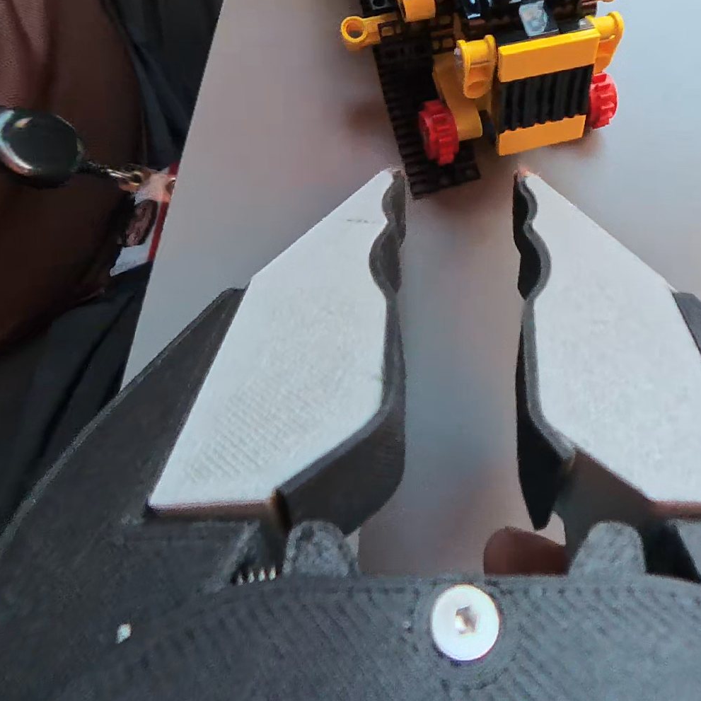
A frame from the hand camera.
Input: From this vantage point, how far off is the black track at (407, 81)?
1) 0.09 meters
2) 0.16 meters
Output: 2
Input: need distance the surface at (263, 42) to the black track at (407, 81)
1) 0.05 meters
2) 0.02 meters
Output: 1
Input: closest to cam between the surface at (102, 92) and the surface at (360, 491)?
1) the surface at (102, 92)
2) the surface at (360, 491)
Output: 2
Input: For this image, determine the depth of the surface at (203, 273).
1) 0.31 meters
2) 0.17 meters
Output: 2
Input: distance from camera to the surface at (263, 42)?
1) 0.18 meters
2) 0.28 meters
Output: 1
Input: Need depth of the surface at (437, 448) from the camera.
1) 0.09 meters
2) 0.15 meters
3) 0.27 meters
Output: 2
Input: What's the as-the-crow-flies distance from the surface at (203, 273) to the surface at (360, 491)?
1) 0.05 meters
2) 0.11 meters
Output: 2
